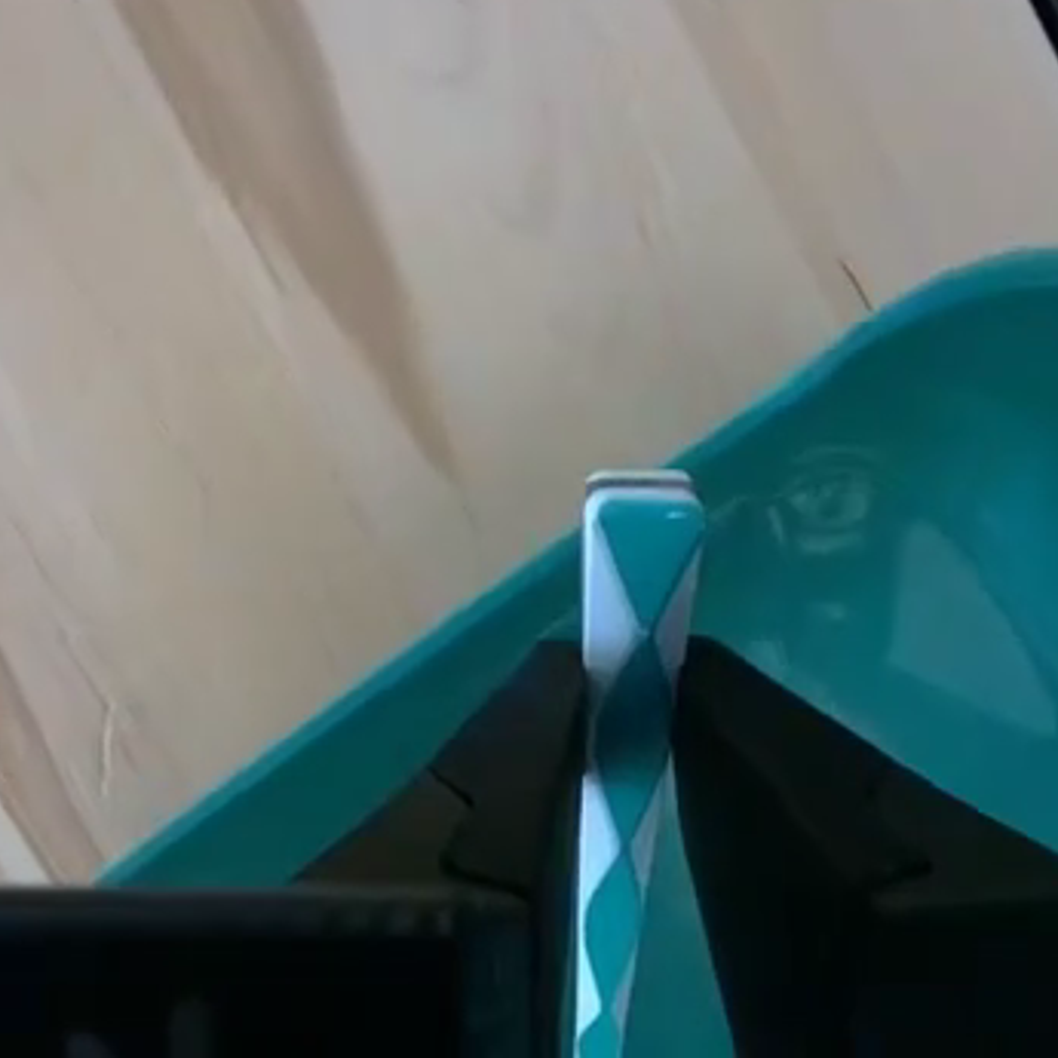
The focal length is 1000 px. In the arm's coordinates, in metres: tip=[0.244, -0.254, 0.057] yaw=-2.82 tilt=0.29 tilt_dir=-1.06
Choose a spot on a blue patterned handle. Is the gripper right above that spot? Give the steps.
Blue patterned handle: at (642, 507)
Where the gripper would land: (635, 687)
Offset right in the image ≈ 0.001 m
Offset up in the image ≈ 0.021 m
Image right, in the arm's axes = (cos(yaw), sin(yaw)) = (cos(-2.82), sin(-2.82)) = (-0.949, -0.316)
Image up, in the arm's axes = (-sin(yaw), cos(yaw)) = (0.316, -0.949)
Move = offset right × image right + offset up × image up = 0.001 × (-0.949, -0.316) + 0.021 × (0.316, -0.949) = (0.006, -0.020) m
New position = tip + move = (0.244, -0.254) + (0.006, -0.020) = (0.250, -0.274) m
Distance to move = √(0.006² + (-0.020)²) = 0.021 m
Lined up (within 0.02 m)? 0.021 ≥ 0.02, so no
